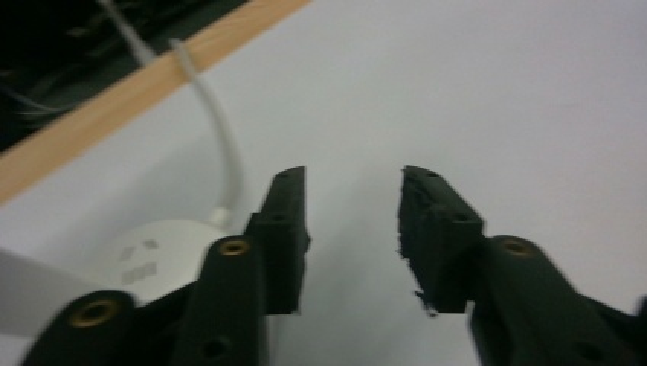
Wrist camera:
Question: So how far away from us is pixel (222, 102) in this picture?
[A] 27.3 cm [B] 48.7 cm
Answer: [A]

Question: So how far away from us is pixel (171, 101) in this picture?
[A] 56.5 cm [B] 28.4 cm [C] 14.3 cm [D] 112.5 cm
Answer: [B]

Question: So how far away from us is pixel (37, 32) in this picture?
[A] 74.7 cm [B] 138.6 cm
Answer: [B]

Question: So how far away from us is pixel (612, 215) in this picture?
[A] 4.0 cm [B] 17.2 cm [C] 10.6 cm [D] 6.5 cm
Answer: [B]

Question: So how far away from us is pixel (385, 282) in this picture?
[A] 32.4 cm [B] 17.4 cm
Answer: [B]

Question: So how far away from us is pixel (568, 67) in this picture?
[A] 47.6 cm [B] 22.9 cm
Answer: [B]

